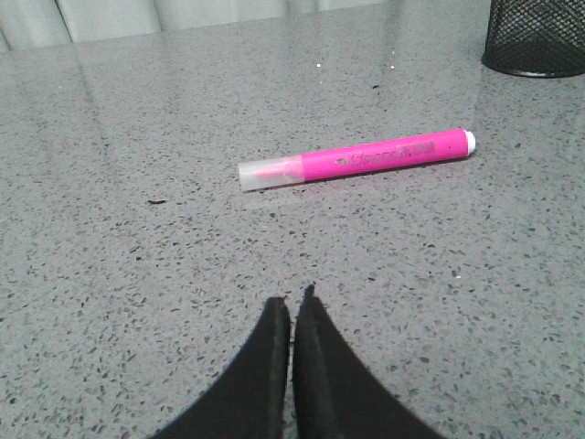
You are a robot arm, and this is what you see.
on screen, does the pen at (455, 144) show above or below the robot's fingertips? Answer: In the shot, the pen at (455, 144) is above the robot's fingertips.
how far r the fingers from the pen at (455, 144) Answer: The distance from the fingertips to the pen at (455, 144) is 6.7 in.
